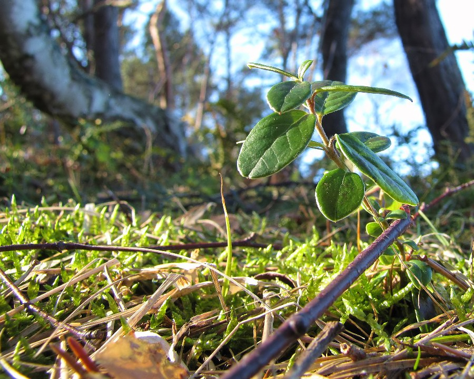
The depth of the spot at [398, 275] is 15.4 cm.
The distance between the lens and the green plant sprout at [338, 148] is 12.9 cm.
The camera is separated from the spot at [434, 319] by 13.9 cm.
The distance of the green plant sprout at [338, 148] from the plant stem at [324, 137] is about 0.6 cm.
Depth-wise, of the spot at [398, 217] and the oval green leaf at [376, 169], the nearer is the oval green leaf at [376, 169].
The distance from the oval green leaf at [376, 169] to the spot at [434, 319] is 5.2 cm.
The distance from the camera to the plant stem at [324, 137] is 12.7 cm.
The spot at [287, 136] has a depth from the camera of 12.1 cm.
